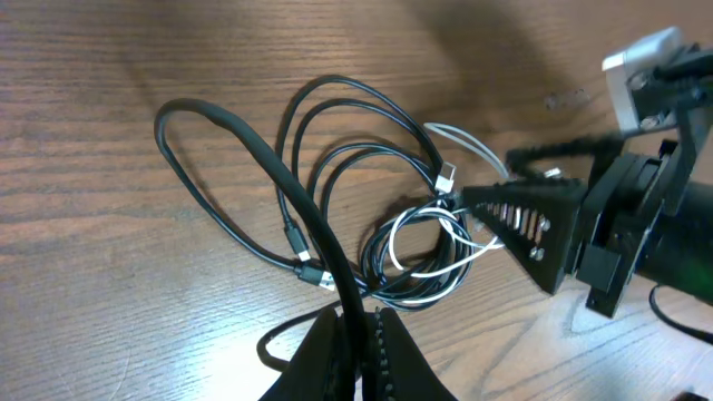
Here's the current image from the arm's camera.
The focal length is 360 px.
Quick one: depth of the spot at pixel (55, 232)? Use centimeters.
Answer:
Looks like 22.0 centimeters.
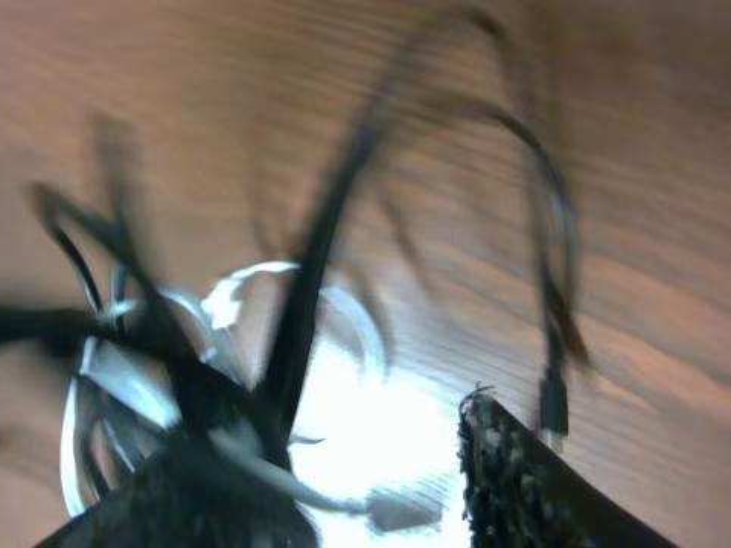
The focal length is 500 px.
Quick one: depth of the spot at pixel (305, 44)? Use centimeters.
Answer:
Looks like 23.0 centimeters.
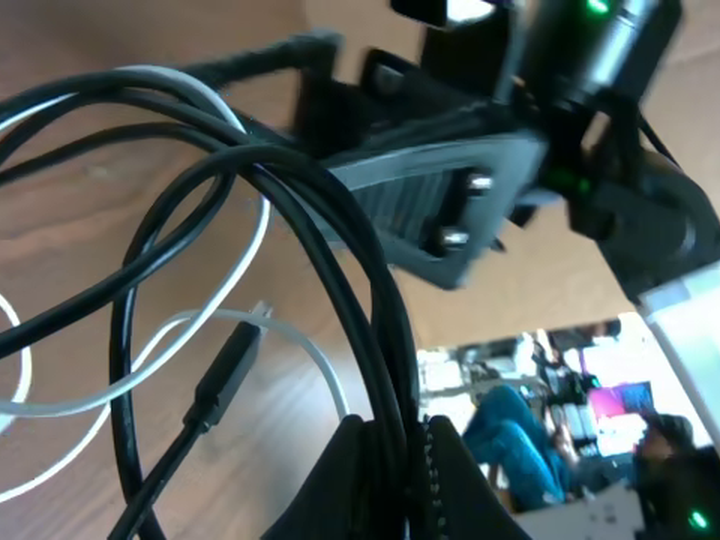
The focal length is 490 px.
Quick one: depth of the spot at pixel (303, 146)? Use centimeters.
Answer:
Looks like 23.3 centimeters.
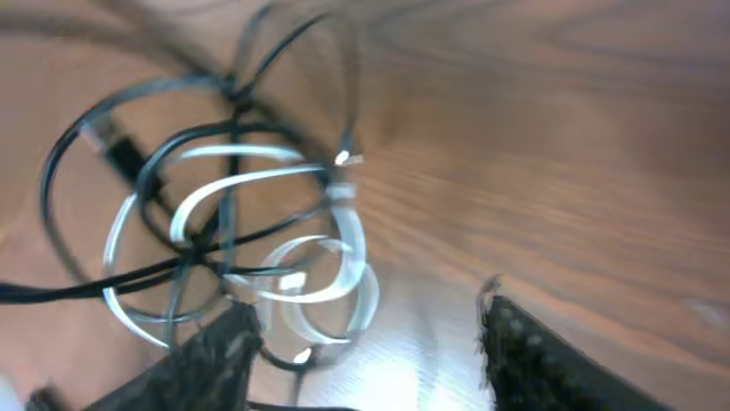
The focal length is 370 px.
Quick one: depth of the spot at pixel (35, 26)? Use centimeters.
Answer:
Looks like 74.3 centimeters.
